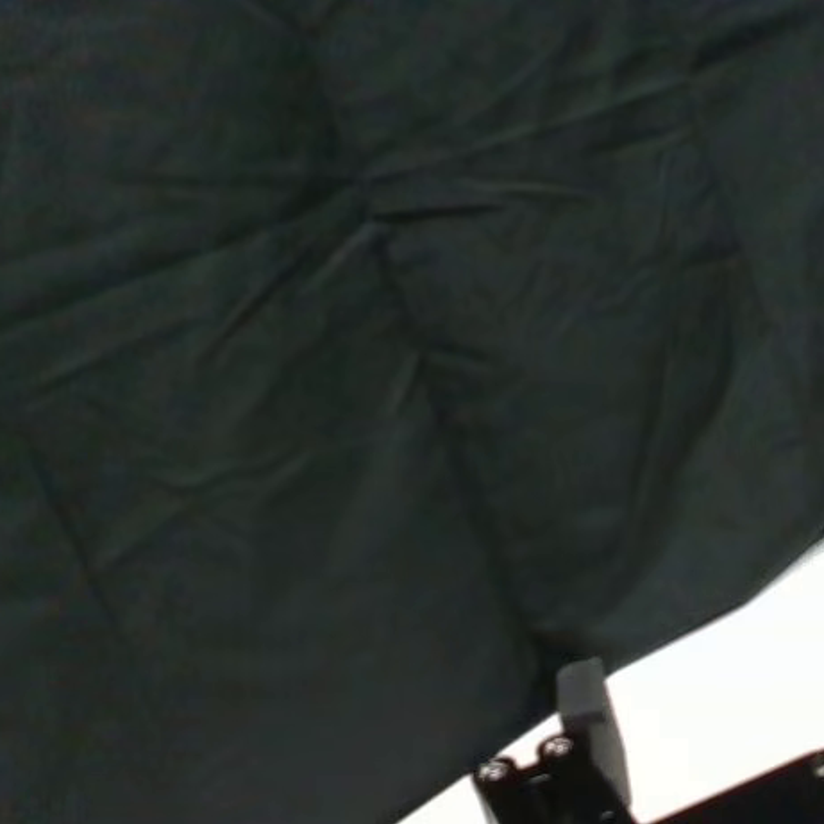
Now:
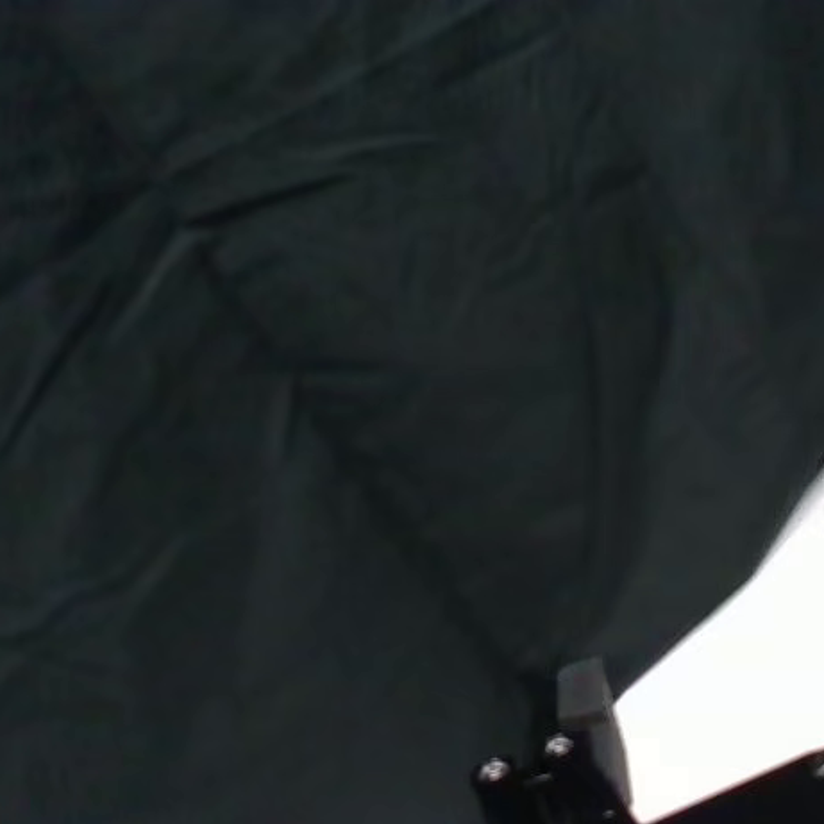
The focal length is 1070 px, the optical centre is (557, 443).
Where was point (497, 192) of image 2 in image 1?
[613, 244]
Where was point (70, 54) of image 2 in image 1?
[323, 74]
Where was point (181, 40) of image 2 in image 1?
[405, 80]
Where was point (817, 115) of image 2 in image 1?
out of view
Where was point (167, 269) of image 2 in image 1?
[352, 247]
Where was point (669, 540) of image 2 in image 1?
[684, 555]
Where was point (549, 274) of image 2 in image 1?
[639, 317]
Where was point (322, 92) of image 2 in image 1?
[498, 139]
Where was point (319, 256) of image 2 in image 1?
[464, 263]
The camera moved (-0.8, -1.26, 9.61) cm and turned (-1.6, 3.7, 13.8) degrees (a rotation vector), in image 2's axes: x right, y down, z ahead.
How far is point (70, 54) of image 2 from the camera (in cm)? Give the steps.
Same point in image 1: (323, 74)
Lens distortion: small
With the camera's turn undone = (323, 74) rotated by (1.6, -3.7, -13.8) degrees = (160, 110)
Parallax in x = 160 − 70 = 90 px
Pixels from centre = 160 − 557 = -397 px
Depth = (focal length × move right − pixels from centre × move ahead) / parallax = (1070 × (-0.8) − (-397) × 9.61) / 90 = (-856 − (-3815.17)) / 90 = 2959.17 / 90 = 32.9 cm
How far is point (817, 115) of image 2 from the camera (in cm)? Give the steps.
Same point in image 1: out of view, so can't triangulate
Estimated depth ≈ 50.7 cm
